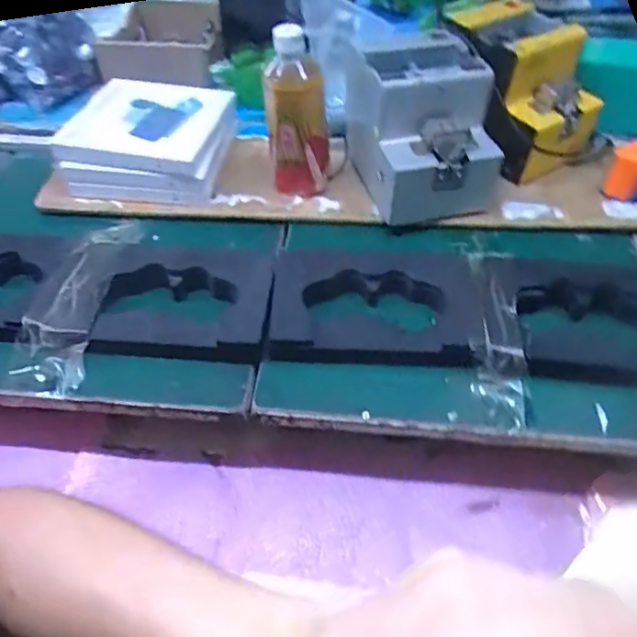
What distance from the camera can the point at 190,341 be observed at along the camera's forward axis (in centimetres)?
50.6

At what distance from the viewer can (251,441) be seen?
559mm

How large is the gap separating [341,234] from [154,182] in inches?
8.81

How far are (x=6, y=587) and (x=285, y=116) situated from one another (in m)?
0.50

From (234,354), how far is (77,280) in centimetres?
17.8

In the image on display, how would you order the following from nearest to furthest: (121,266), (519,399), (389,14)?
(519,399) < (121,266) < (389,14)

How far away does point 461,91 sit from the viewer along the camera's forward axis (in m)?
0.60

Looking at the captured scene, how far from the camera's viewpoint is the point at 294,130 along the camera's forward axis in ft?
2.07

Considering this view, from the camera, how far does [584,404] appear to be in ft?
1.60

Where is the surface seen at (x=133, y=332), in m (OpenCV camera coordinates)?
(-0.176, 0.014, 0.524)

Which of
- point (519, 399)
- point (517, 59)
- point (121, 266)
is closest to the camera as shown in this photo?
point (519, 399)

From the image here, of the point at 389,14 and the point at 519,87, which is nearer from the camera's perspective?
the point at 519,87

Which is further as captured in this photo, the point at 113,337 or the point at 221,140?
the point at 221,140

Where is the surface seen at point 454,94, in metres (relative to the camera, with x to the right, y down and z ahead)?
(0.147, -0.243, 0.597)

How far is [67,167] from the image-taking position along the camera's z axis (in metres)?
0.62

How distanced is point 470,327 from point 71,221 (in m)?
0.47

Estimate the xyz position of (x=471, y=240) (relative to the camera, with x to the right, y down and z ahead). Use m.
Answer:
(0.177, -0.091, 0.640)

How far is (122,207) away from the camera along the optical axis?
66.7cm

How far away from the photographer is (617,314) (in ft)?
1.80

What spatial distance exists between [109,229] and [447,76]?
1.379 ft

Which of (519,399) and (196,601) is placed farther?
(519,399)

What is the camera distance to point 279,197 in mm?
674

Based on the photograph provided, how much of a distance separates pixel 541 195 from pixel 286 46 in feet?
1.16
